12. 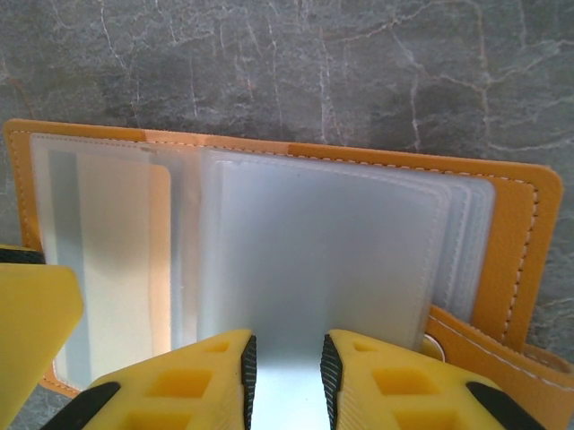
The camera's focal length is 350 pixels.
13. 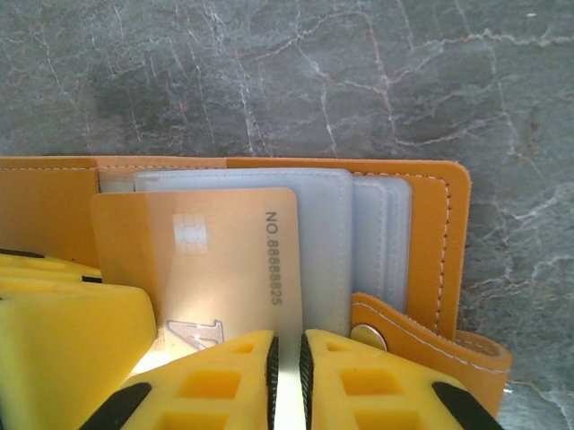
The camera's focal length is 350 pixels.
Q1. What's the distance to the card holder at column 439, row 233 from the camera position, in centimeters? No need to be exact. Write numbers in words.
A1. Eight centimetres.

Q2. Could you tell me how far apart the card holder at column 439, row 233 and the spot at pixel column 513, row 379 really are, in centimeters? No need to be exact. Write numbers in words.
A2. Four centimetres.

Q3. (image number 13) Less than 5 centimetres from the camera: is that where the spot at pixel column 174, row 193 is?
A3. No.

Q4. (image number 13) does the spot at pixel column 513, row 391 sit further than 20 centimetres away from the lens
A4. No.

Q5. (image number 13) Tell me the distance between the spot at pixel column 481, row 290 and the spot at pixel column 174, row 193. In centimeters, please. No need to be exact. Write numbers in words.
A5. Eight centimetres.

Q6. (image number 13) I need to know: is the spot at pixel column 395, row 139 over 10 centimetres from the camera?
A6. No.

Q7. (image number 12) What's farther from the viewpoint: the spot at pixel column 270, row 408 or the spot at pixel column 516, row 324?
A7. The spot at pixel column 270, row 408.

